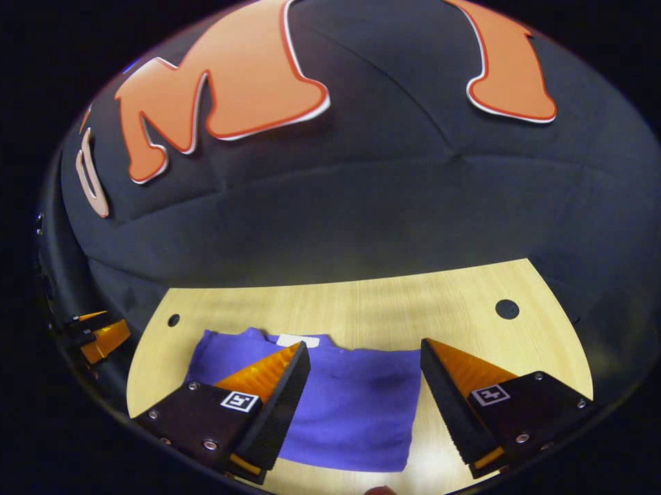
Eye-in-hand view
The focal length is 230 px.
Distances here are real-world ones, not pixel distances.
As the crow flies, the spot at (364, 187) to the spot at (418, 268) is 0.259 meters.
The 3D distance between the spot at (312, 370) and the spot at (500, 350) comes to 0.329 meters.
The straight-line distance between the spot at (359, 86) and the spot at (277, 360) is 0.284 meters.
The distance from the camera to the spot at (367, 192) is 0.297 meters.
